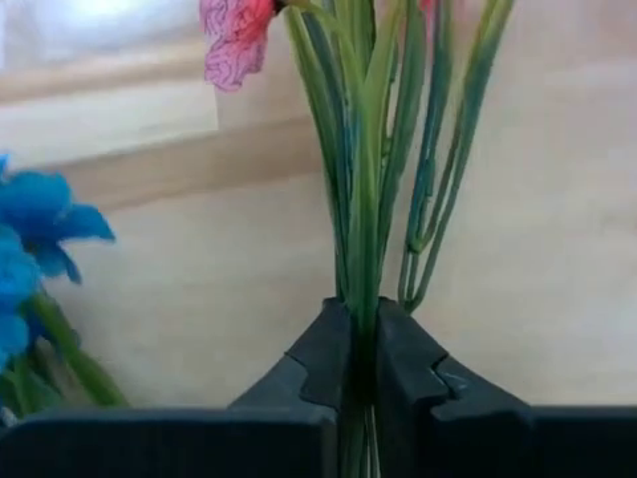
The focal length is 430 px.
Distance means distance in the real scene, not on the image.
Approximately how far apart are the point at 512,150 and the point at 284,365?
0.391 ft

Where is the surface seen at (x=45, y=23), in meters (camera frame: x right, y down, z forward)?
(-0.112, -0.088, 0.174)

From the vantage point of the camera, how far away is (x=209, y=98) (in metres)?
0.16

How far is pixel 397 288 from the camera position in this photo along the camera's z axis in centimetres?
14.2

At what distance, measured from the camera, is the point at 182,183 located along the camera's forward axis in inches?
6.09

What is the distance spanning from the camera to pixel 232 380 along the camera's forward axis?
0.455ft

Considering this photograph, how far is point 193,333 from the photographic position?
14.3cm

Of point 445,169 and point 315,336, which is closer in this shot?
point 315,336

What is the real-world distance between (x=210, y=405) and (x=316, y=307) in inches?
1.83

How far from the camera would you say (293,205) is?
15.0cm

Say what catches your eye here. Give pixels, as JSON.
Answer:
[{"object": "pink flower spray", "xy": [380, 146]}]

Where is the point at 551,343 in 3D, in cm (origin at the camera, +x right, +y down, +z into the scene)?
(7.4, 3.3, 13.5)

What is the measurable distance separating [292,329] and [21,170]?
4.69 inches

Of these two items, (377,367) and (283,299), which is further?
(283,299)

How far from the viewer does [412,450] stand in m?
0.06

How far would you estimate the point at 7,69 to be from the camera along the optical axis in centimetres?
17.0
